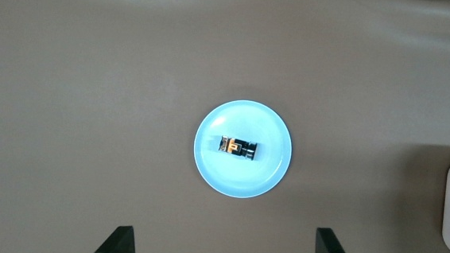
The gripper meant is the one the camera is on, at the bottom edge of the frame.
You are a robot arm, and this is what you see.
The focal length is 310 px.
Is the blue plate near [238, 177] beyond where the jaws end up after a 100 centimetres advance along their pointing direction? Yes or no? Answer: no
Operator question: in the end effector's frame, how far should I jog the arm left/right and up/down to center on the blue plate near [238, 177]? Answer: left: 0.1 centimetres and down: 7.1 centimetres
